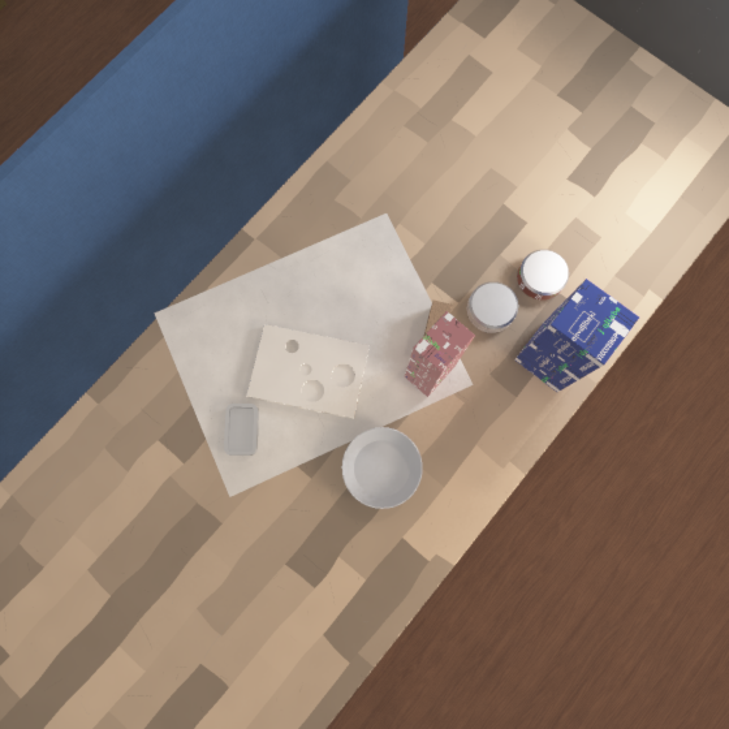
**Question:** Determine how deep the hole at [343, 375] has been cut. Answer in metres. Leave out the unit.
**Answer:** 0.006

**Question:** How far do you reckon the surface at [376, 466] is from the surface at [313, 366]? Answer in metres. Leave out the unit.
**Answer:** 0.202

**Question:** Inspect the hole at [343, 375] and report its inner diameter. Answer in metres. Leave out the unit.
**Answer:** 0.041

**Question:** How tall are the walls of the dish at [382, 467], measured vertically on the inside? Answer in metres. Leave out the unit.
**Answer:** 0.025

